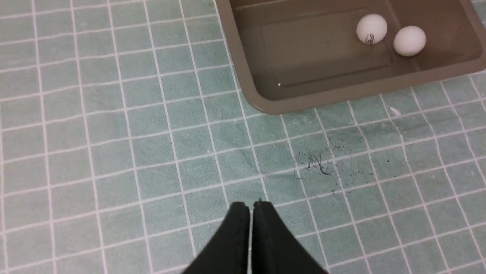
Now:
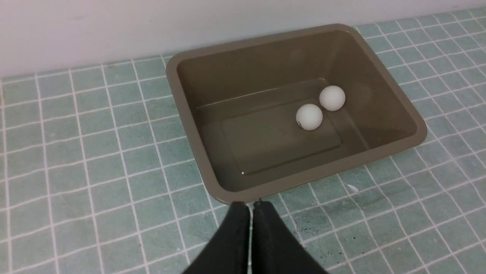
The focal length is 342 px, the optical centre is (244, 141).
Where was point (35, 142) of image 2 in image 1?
[65, 30]
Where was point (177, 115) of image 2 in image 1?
[214, 14]
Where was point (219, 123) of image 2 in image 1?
[258, 28]
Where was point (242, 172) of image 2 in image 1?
[278, 84]
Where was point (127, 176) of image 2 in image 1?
[159, 75]
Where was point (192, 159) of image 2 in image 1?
[227, 64]
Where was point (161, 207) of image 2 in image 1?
[193, 110]
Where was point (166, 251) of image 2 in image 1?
[196, 153]
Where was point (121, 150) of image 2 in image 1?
[154, 48]
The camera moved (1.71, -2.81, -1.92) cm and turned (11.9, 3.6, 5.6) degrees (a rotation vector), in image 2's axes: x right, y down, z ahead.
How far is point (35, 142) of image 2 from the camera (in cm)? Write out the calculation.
Match in image 1: (65, 30)
Lens distortion: small
Corrected for the turn = (65, 30) rotated by (-11.9, -3.6, -5.6) degrees = (38, 121)
Parallax in y = 121 - 142 = -21 px
Pixels from centre = 121 - 141 = -20 px
Depth = (focal length * move down - pixels from centre * move ahead) / parallax = (342 * (-2.81) - (-20) * (-1.92)) / (-21) = (-961.02 - 38.4) / (-21) = -999.42 / (-21) = 47.6 cm
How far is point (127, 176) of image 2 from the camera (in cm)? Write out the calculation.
Match in image 1: (159, 75)
Lens distortion: small
Corrected for the turn = (159, 75) rotated by (-11.9, -3.6, -5.6) degrees = (135, 156)
Parallax in y = 156 - 176 = -20 px
Pixels from centre = 156 - 141 = 15 px
Depth = (focal length * move down - pixels from centre * move ahead) / parallax = (342 * (-2.81) - 15 * (-1.92)) / (-20) = (-961.02 - (-28.8)) / (-20) = -932.22 / (-20) = 46.6 cm
